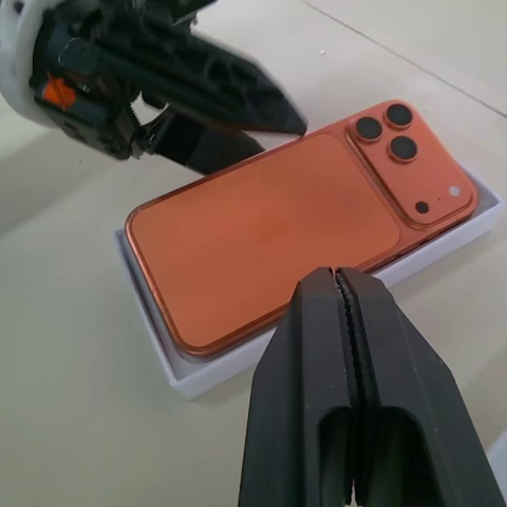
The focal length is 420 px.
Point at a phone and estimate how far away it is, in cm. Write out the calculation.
Position in the image: (364, 189)
Edge pixels: (151, 292), (448, 154)
Size in pixels = √((448 - 151)² + (292 - 154)²) = 327 px
True size ≈ 16.1 cm
Depth = focal length · true size / size in pixels = 420 · 16.1 / 327 = 20.7 cm
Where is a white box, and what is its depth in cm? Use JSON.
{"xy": [191, 375], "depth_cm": 16.8}
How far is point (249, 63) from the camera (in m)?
0.147
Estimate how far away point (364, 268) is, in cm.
18.6
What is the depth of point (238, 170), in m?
0.198
